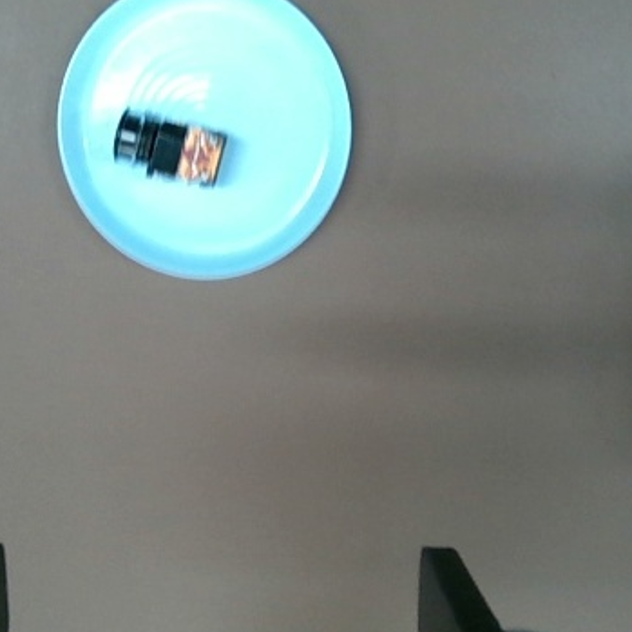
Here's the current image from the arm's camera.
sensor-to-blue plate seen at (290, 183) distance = 0.455 meters
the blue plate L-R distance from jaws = right 0.031 meters
